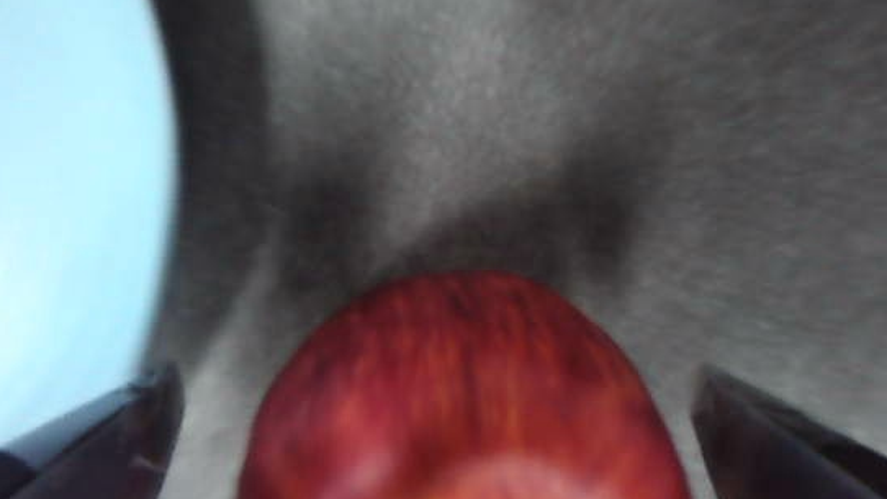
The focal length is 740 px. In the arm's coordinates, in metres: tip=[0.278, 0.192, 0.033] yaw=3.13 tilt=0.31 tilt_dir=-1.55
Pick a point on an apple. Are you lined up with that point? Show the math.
Apple: at (470, 457)
Going straight down, the gripper lands at: (441, 384)
Error right in the picture ~ 0.003 m
Error up in the picture ~ 0.001 m
Picture right, in the arm's axes = (cos(yaw), sin(yaw)) = (cos(3.13), sin(3.13)) = (-1.000, 0.012)
Picture up, in the arm's axes = (-sin(yaw), cos(yaw)) = (-0.012, -1.000)
Move = error right * picture right + error up * picture up = 0.003 * (-1.000, 0.012) + 0.001 * (-0.012, -1.000) = (-0.003, -0.001) m
Goal = tip + move = (0.278, 0.192) + (-0.003, -0.001) = (0.275, 0.191) m
Distance to move = sqrt((-0.003)**2 + (-0.001)**2) = 0.003 m
Lined up (within 0.02 m)? 0.003 < 0.02, so yes
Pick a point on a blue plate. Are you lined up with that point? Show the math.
Blue plate: at (22, 144)
Going straight down, the gripper lands at: (441, 384)
Error right in the picture ~ -0.085 m
Error up in the picture ~ 0.043 m
Picture right, in the arm's axes = (cos(yaw), sin(yaw)) = (cos(3.13), sin(3.13)) = (-1.000, 0.012)
Picture up, in the arm's axes = (-sin(yaw), cos(yaw)) = (-0.012, -1.000)
Move = error right * picture right + error up * picture up = -0.085 * (-1.000, 0.012) + 0.043 * (-0.012, -1.000) = (0.084, -0.044) m
Goal = tip + move = (0.278, 0.192) + (0.084, -0.044) = (0.362, 0.148) m
Distance to move = sqrt(0.084**2 + (-0.044)**2) = 0.095 m
Lined up (within 0.02 m)? 0.095 >= 0.02, so no
